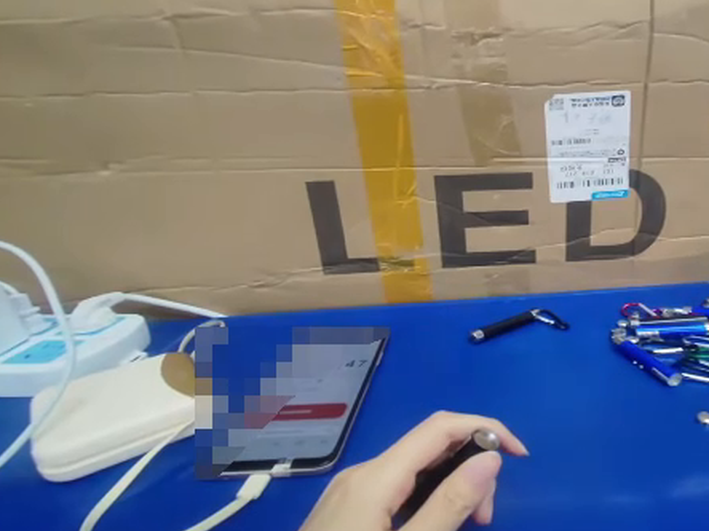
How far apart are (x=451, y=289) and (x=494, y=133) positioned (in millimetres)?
208

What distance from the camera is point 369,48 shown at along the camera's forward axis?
0.382 metres

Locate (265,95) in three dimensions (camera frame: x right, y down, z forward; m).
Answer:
(-0.069, -0.179, 0.417)

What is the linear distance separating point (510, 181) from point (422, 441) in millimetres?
304

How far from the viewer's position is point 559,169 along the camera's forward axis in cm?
41.5

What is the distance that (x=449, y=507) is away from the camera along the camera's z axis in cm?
20.5

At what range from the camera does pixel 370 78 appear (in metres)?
0.396

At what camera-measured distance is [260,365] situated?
42.3cm

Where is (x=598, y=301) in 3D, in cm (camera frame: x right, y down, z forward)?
(22.6, 4.8, 44.4)

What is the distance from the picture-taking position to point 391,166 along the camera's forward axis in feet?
1.454

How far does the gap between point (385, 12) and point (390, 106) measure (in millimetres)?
92

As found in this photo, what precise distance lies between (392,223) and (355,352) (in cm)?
15.1

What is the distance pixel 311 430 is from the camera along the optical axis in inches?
13.32

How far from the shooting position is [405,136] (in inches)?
16.65

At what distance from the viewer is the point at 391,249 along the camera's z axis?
1.608 feet

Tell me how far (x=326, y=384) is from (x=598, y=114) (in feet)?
1.150

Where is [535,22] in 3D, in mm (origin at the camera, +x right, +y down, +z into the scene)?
(136, -254, 346)
